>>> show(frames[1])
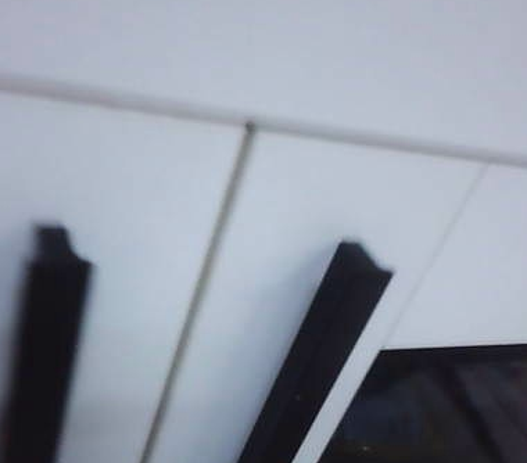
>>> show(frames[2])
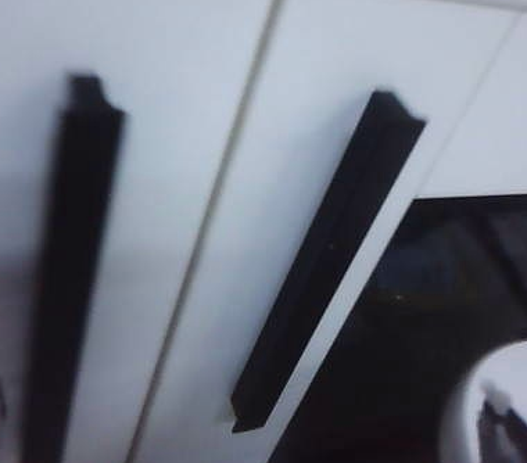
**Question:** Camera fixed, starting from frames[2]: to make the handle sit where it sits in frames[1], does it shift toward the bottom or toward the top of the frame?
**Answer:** toward the bottom

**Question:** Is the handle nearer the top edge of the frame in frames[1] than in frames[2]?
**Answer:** no

